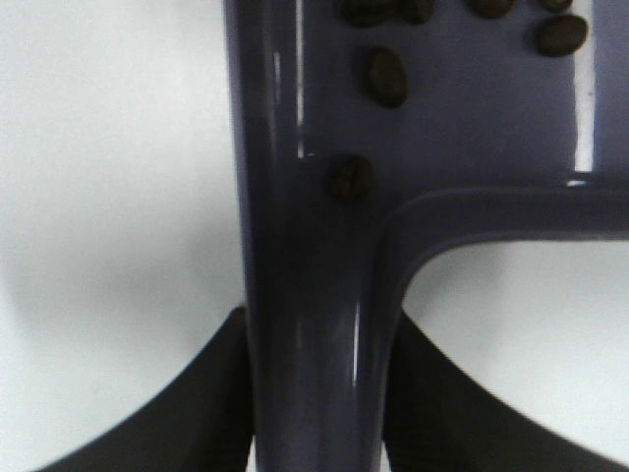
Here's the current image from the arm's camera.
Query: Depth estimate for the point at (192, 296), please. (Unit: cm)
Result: ~12.4 cm
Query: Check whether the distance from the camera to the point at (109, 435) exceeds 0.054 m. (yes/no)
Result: yes
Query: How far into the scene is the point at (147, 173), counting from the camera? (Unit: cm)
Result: ~11.2 cm
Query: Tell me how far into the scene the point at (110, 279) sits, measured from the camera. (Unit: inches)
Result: ~4.8 in
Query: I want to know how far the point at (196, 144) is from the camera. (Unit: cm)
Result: ~10.9 cm
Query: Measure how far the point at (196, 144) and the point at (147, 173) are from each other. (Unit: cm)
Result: ~1.4 cm
